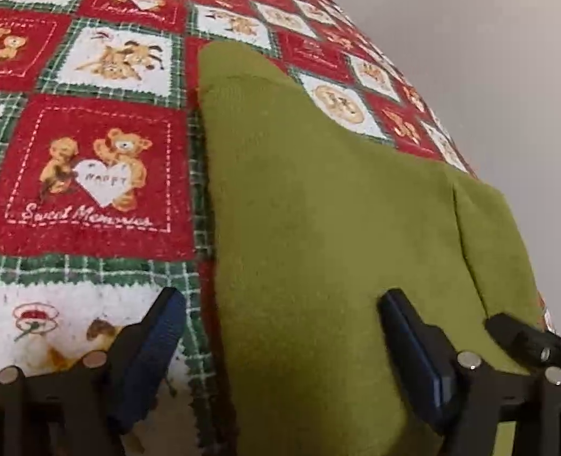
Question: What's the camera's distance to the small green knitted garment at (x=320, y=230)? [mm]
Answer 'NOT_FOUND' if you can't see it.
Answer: 102

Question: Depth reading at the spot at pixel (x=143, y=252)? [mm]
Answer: 114

